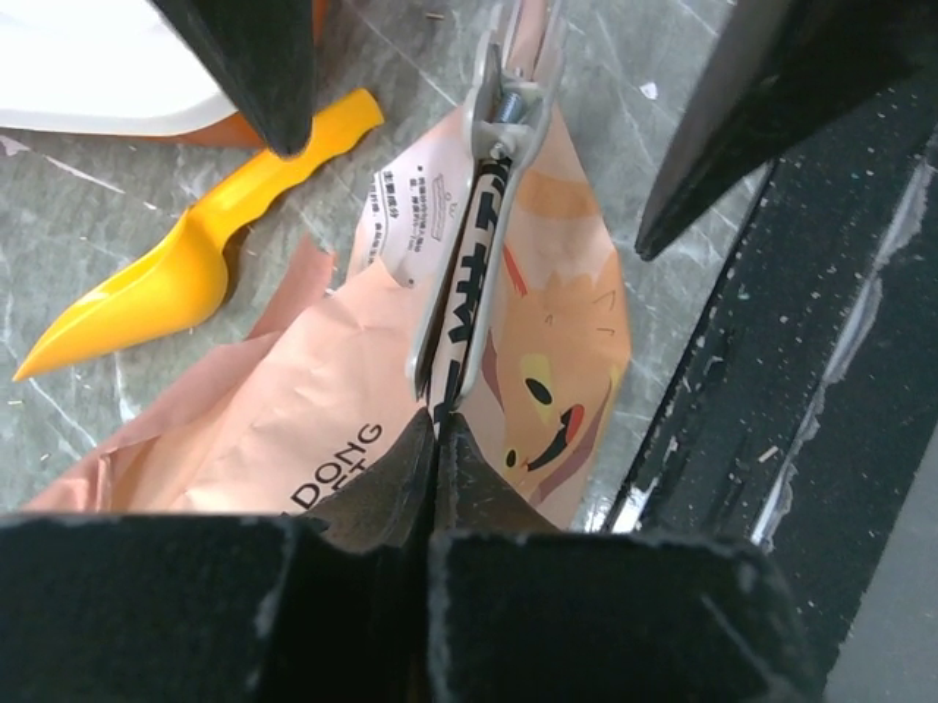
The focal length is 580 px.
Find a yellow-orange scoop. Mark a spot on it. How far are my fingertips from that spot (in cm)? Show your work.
Where the fingertips would meet: at (444, 423), depth ≈ 14.9 cm
Yellow-orange scoop: at (170, 289), depth ≈ 27.7 cm
Ahead = object depth - fingertip depth = 27.7 - 14.9 = 12.8 cm
Right of the fingertips ≈ -13.8 cm
Down from the fingertips ≈ -5.0 cm
Straight-line distance = sqrt(ahead^2 + right^2 + down^2) = sqrt(12.8^2 + (-13.8)^2 + (-5.0)^2) = 19.5 cm
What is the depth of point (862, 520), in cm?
27.0
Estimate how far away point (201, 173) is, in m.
0.336
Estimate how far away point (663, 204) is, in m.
0.112
